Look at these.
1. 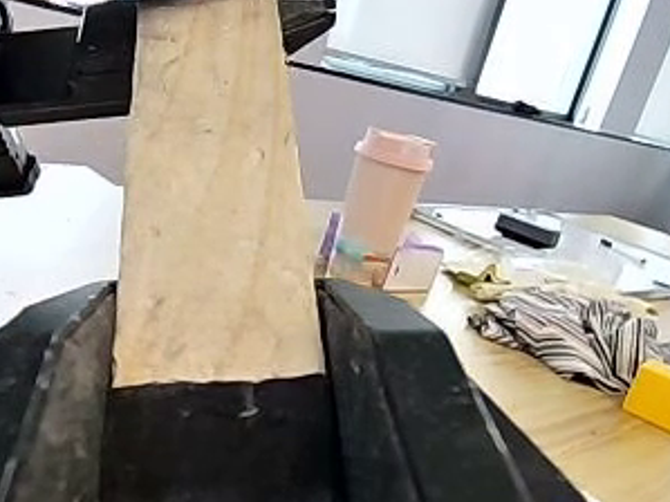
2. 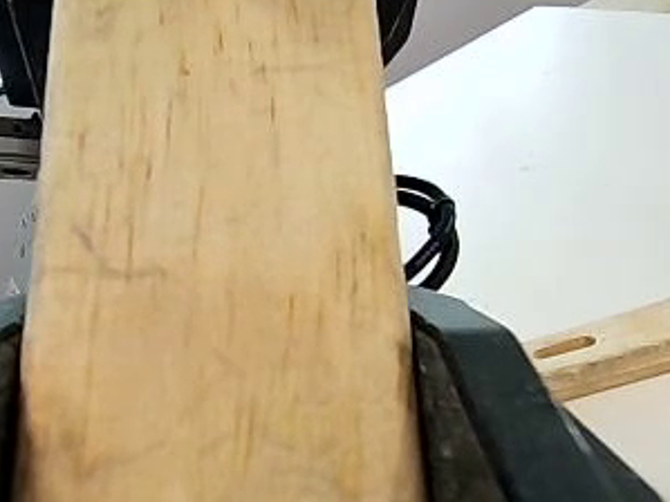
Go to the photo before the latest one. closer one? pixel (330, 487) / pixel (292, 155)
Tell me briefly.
pixel (330, 487)
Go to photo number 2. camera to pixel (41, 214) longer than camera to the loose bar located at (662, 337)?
No.
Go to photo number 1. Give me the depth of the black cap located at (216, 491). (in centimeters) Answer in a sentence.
It's roughly 7.8 centimetres from the lens.
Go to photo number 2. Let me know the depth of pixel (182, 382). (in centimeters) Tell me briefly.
Depth: 7.3 centimetres.
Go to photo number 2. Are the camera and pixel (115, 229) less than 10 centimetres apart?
Yes.
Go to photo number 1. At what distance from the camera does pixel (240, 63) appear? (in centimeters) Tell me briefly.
Roughly 13.1 centimetres.
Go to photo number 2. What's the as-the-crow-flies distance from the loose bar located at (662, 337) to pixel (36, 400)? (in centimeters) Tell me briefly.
Roughly 36.0 centimetres in a straight line.
